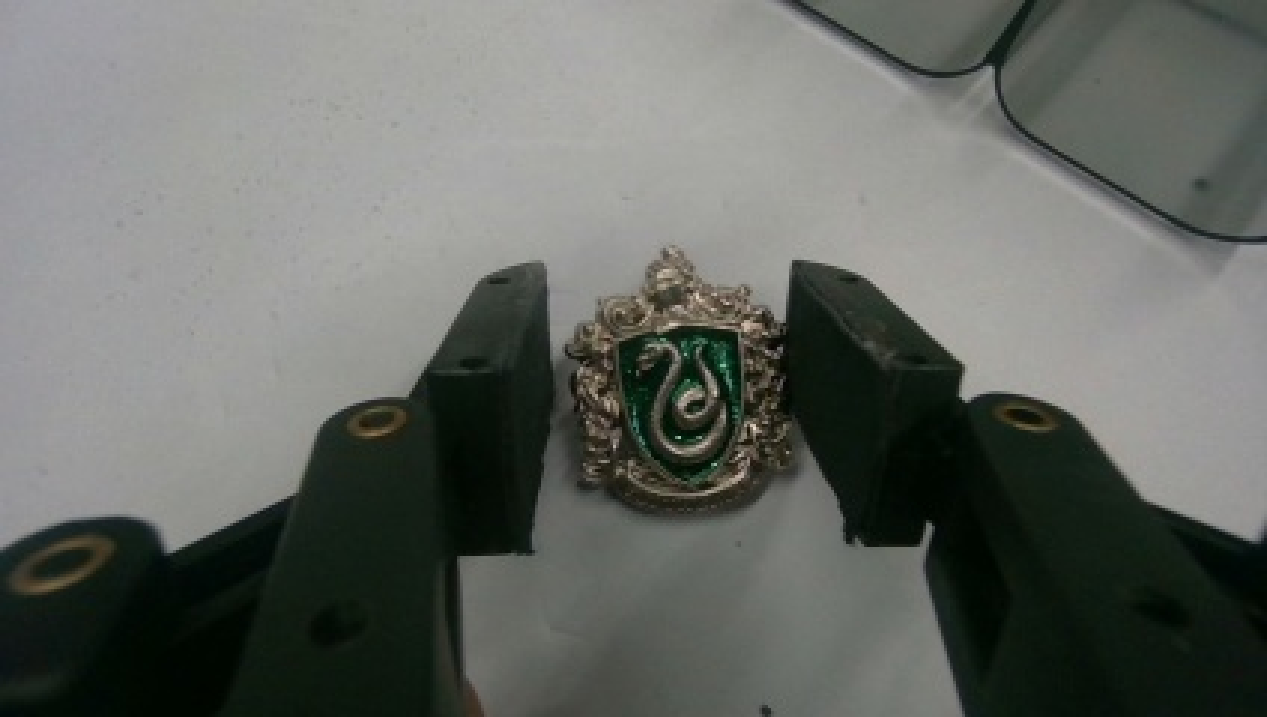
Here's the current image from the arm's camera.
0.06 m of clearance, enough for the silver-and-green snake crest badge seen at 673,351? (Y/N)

Y

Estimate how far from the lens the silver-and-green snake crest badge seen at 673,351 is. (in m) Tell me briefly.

That's 0.091 m.

